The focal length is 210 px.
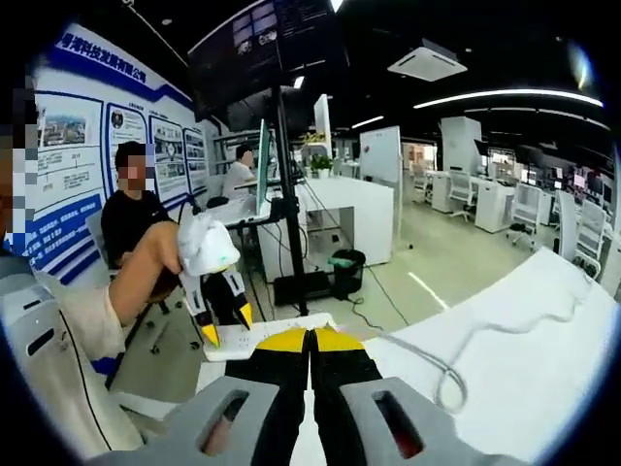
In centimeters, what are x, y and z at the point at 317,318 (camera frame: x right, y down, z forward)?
(1.4, 14.5, 33.7)

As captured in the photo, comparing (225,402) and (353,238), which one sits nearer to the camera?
(225,402)

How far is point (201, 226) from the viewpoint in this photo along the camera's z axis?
0.754ft

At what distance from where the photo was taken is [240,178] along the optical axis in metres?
2.235

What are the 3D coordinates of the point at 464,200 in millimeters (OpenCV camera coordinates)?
(2597, -596, 2691)

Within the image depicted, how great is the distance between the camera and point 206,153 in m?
3.558

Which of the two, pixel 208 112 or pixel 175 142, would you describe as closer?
pixel 208 112

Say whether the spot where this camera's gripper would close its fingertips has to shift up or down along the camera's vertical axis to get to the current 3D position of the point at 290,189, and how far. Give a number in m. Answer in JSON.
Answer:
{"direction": "up", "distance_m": 0.213}

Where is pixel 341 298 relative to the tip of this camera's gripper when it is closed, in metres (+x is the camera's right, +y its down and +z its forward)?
(0.231, 0.433, 1.404)

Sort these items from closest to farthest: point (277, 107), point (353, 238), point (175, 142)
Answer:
point (277, 107), point (353, 238), point (175, 142)

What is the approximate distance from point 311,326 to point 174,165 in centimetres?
284.8

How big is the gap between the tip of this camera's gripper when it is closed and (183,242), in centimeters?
19.9

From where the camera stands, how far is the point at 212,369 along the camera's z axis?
0.795ft

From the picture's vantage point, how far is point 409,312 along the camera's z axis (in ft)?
4.139

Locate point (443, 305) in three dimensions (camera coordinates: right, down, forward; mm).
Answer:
(1013, 526, 1243)

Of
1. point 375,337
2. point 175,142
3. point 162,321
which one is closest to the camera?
point 375,337

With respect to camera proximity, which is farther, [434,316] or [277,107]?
[277,107]

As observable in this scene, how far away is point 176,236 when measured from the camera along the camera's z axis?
27.1cm

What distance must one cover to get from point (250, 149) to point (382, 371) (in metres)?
2.567

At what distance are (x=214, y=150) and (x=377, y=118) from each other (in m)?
3.977

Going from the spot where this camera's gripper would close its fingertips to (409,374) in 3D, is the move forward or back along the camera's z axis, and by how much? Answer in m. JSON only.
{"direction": "forward", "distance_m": 0.085}

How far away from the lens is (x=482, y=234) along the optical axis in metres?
2.311

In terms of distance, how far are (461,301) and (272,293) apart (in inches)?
62.38

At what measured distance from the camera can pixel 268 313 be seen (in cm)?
144.0

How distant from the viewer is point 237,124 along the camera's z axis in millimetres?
974

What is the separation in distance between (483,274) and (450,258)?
448mm

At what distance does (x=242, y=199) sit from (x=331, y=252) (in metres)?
1.484
